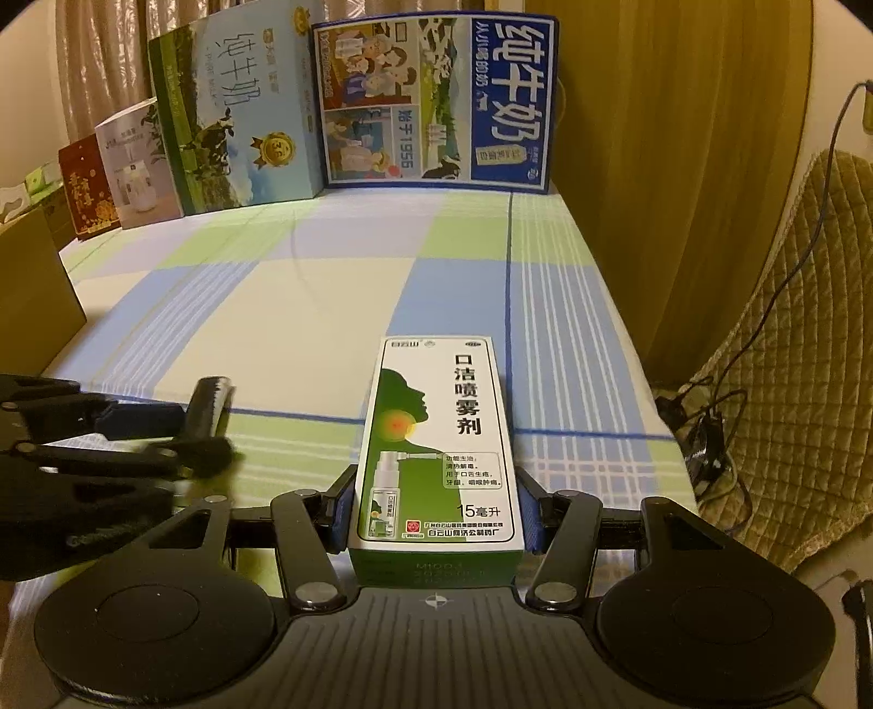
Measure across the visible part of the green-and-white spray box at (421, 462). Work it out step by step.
Actual size ≈ 4.9 cm
Opposite edges: (359, 462), (512, 462)
Apparent size = 512 - 359 = 153 px
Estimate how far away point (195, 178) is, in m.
0.42
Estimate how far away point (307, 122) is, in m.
0.40
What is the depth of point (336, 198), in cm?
44.8
